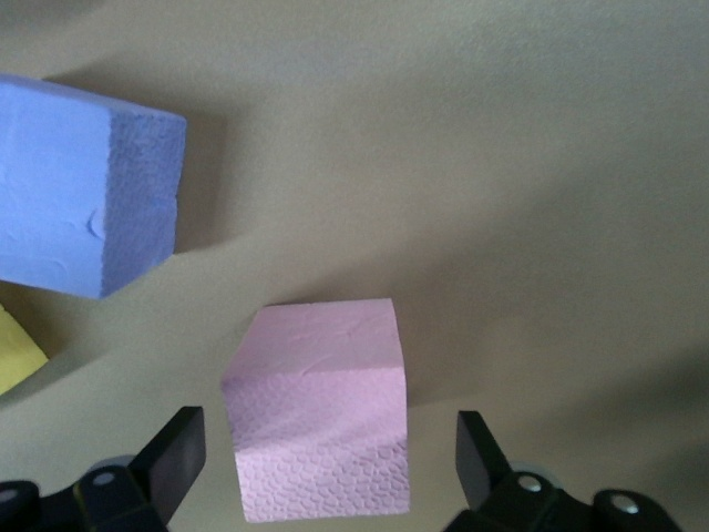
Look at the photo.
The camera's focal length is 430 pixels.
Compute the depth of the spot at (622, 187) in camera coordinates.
Roughly 17.8 cm from the viewpoint.

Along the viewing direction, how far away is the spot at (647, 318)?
Roughly 19.6 cm from the viewpoint.

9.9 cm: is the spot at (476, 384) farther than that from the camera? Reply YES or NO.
YES

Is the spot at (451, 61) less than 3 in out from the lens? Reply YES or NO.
NO

